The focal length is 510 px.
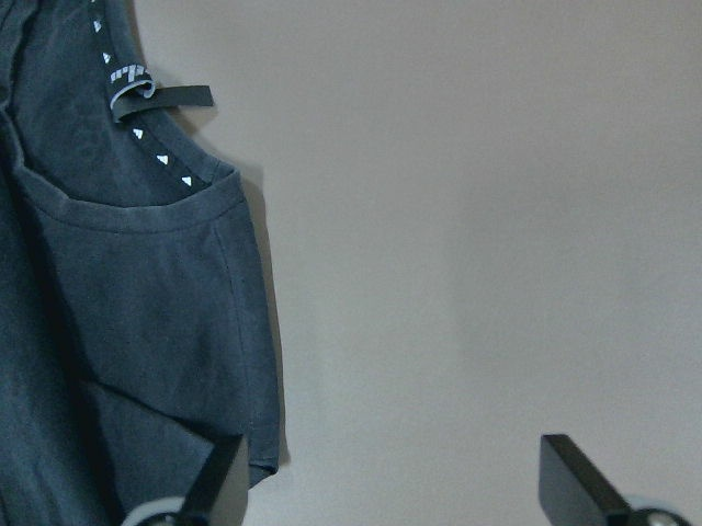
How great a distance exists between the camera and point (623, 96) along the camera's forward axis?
10.47 inches

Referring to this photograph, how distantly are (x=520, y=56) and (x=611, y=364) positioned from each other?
0.170m

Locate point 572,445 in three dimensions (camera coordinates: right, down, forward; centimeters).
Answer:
(5.7, 4.7, 13.0)

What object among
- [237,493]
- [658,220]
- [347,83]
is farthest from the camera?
[347,83]

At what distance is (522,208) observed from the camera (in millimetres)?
266

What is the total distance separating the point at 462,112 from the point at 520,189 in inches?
2.11

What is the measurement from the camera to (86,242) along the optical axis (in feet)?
0.972

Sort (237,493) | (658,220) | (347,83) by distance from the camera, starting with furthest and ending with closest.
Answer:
(347,83), (658,220), (237,493)

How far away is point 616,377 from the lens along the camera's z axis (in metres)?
0.241

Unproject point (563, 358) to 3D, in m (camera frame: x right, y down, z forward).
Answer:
(0.103, 0.048, 0.249)

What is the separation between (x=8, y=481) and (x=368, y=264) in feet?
0.716

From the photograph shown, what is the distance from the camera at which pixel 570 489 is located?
4.66 inches

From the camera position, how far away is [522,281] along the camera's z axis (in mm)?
260

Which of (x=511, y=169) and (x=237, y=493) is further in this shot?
(x=511, y=169)

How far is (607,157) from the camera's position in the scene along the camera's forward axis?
0.858ft

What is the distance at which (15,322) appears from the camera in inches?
10.76

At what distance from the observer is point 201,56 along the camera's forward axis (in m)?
0.308

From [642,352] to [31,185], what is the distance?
35.1 centimetres

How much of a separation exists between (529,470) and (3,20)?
40.9cm

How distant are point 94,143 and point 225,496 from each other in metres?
0.257

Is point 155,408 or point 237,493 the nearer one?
point 237,493

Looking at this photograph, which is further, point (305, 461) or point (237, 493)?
point (305, 461)

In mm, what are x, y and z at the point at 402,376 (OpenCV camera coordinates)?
(26, 59, 261)
